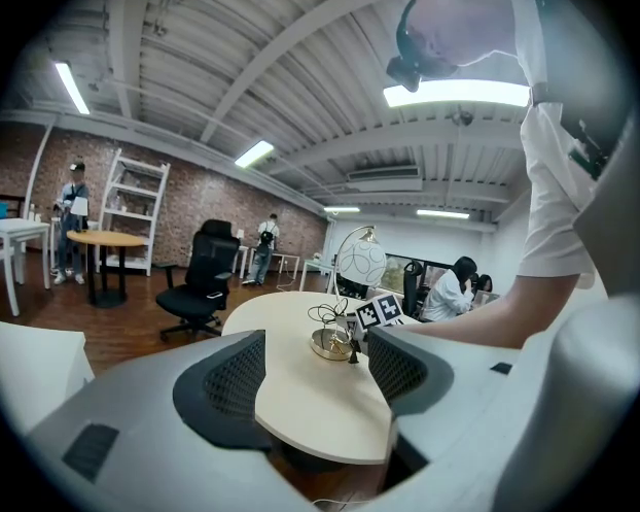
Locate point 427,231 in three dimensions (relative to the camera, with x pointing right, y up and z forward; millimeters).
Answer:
(3523, 790, 4485)

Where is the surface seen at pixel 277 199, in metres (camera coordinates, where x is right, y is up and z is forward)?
(-1.334, 1.770, 4.586)

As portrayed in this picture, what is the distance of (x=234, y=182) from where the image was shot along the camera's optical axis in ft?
11.251

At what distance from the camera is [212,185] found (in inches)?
119.43

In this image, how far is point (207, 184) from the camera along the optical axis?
293.7 centimetres

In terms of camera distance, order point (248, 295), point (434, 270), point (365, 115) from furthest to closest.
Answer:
point (434, 270), point (248, 295), point (365, 115)

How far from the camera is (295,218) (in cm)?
536.3

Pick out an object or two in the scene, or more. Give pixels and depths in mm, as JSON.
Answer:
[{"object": "lamp", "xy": [360, 267], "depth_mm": 382}]

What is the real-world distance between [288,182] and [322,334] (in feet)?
15.985

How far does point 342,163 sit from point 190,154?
3399mm

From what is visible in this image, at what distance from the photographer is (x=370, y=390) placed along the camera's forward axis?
1.064 ft

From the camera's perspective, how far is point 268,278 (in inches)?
163.44

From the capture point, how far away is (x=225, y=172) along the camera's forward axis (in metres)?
3.166

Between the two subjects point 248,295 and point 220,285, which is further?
point 248,295

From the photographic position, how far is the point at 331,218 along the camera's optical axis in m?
5.975

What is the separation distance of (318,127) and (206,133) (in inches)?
79.95

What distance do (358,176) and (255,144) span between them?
2111mm

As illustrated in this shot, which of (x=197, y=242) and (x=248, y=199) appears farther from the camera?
(x=248, y=199)
